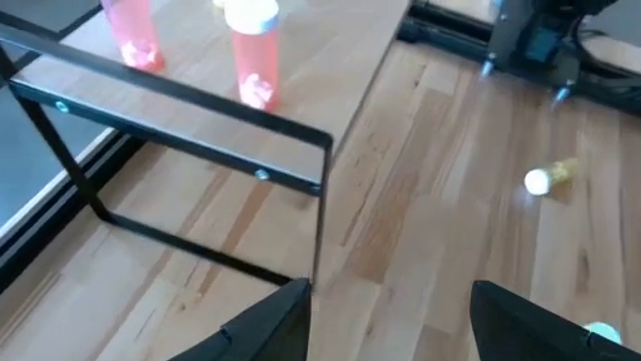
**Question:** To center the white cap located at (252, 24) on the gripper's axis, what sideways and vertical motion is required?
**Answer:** 66 mm left, then 83 mm up

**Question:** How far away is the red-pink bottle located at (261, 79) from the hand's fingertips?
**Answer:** 179 mm

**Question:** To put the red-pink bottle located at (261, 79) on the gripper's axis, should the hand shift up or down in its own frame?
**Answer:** up

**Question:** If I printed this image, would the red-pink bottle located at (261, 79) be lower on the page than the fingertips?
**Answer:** no

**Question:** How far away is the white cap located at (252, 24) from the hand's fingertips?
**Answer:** 166 mm

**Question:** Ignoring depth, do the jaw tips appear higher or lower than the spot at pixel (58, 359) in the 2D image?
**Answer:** higher

